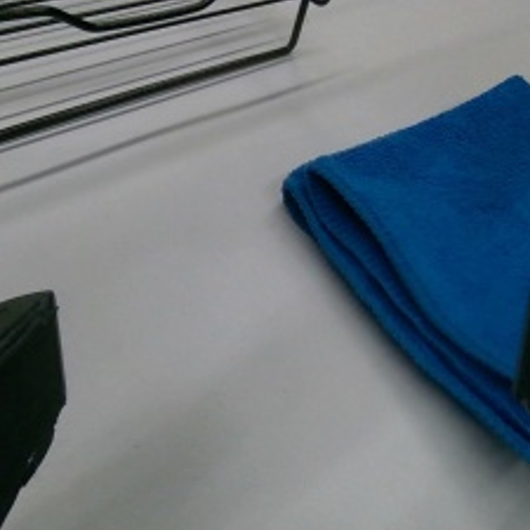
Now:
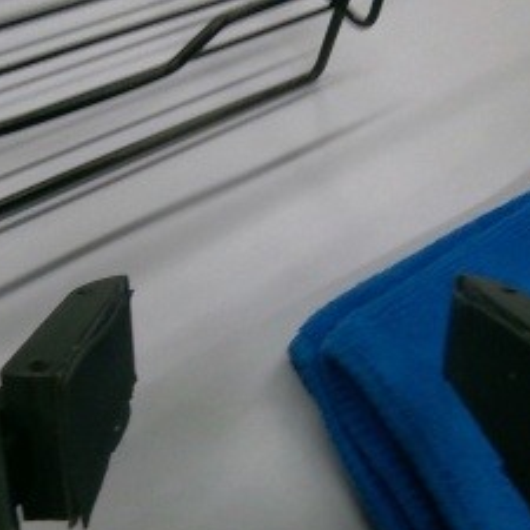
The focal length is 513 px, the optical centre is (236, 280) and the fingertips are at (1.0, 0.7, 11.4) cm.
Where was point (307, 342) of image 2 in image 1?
[295, 178]
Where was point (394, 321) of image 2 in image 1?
[351, 162]
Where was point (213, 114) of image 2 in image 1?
[217, 67]
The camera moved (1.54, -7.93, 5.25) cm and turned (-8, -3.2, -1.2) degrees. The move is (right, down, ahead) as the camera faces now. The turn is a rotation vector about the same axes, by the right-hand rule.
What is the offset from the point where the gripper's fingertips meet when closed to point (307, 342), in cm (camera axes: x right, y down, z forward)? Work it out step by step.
In image 1: (295, 178)
Lens distortion: small
With the camera's turn undone = (295, 178) rotated by (8, 3.2, 1.2) degrees = (330, 101)
Shift in y = 101 - 342 = -241 px
Pixels from centre = 101 - 280 = -179 px
Depth = (focal length × move down - pixels from centre × move ahead) / shift = (513 × (-7.93) - (-179) × 5.25) / (-241) = (-4068.09 - (-939.75)) / (-241) = -3128.34 / (-241) = 13.0 cm
Right of the camera = (x - centre x) × depth / focal length = (307 - 236) × 13.0 / 513 = 1.8 cm
Down from the camera = (y - centre y) × depth / focal length = (342 - 280) × 13.0 / 513 = 1.6 cm
Offset = (right, down, depth) - fingertips = (1.8, 1.6, 13.0) - (1.0, 0.7, 11.4) = (0.8, 0.9, 1.6) cm
Between the fingers? maybe
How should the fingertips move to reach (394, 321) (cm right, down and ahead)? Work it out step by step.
In image 1: (351, 162)
Lens distortion: small
With the camera's turn undone = (351, 162) rotated by (8, 3.2, 1.2) degrees = (391, 84)
Shift in y = 84 - 321 = -237 px
Pixels from centre = 84 - 280 = -196 px
Depth = (focal length × move down - pixels from centre × move ahead) / shift = (513 × (-7.93) - (-196) × 5.25) / (-237) = (-4068.09 - (-1029)) / (-237) = -3039.09 / (-237) = 12.8 cm
Right of the camera = (x - centre x) × depth / focal length = (394 - 236) × 12.8 / 513 = 3.9 cm
Down from the camera = (y - centre y) × depth / focal length = (321 - 280) × 12.8 / 513 = 1.0 cm
Offset = (right, down, depth) - fingertips = (3.9, 1.0, 12.8) - (1.0, 0.7, 11.4) = (2.9, 0.3, 1.4) cm
Between the fingers? maybe
